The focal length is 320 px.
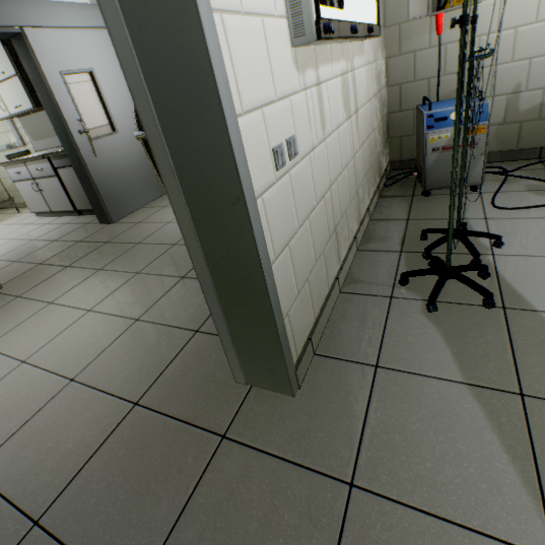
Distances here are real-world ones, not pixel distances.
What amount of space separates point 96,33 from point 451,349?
477 cm

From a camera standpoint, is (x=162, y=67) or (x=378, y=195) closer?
(x=162, y=67)

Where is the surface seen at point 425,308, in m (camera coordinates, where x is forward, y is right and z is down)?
(1.71, 0.78, 0.18)

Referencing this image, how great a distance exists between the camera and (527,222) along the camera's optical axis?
2201 millimetres

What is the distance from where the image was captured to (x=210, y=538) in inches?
41.0

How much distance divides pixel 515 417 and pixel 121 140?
455 centimetres

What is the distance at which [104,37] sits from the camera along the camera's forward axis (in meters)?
3.69

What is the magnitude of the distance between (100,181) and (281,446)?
3.78 metres

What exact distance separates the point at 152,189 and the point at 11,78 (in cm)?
219

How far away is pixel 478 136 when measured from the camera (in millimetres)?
2432

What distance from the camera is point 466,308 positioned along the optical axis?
166cm

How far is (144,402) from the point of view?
5.03 feet

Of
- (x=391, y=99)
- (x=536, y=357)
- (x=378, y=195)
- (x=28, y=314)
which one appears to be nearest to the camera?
(x=536, y=357)

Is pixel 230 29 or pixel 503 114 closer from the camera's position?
pixel 230 29

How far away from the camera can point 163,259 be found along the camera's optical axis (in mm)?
2840

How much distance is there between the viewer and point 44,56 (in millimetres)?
3129

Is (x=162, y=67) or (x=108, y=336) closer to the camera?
(x=162, y=67)

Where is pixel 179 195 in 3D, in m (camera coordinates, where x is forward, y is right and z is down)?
(1.03, -0.31, -0.25)

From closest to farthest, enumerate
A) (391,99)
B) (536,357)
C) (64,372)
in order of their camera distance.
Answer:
(536,357) → (64,372) → (391,99)

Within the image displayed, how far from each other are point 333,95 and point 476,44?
2086mm

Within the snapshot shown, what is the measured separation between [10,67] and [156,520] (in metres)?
5.25

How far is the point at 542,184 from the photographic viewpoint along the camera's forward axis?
2.63m

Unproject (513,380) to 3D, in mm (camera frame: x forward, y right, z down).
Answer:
(1301, 909, 403)
